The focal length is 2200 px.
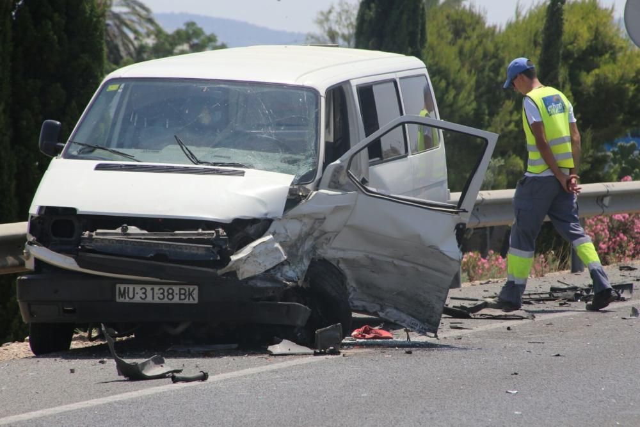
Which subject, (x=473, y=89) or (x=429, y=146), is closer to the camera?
(x=429, y=146)

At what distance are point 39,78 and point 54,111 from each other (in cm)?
43

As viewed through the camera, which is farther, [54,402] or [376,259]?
[376,259]

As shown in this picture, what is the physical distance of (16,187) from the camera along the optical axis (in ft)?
79.1

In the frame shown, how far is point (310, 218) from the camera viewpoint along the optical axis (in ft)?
46.4

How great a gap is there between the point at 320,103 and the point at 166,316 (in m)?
2.77

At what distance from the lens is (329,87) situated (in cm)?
1614

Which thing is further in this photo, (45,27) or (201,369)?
(45,27)

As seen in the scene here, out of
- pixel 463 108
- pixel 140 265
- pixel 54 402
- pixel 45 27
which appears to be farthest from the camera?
pixel 463 108

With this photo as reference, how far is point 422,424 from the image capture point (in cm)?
984

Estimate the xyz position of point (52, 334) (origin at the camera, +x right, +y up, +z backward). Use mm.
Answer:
(-1787, -807, -14687)

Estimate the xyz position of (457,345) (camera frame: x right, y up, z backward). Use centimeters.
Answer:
(91, -88, -1465)

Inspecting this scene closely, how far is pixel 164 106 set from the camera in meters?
16.0

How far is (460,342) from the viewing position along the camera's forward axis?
49.0ft

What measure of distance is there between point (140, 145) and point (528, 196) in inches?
161

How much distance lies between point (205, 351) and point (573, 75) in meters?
53.5

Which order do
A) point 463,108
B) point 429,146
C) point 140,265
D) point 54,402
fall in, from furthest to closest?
point 463,108 → point 429,146 → point 140,265 → point 54,402

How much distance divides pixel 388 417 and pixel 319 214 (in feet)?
13.8

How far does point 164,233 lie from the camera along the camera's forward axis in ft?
43.3

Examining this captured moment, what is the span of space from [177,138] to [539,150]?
3.93 meters

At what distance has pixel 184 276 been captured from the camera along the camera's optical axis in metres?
13.2

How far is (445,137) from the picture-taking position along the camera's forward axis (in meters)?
68.1

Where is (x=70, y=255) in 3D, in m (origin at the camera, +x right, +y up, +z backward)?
(-1.53, -0.26, -13.53)
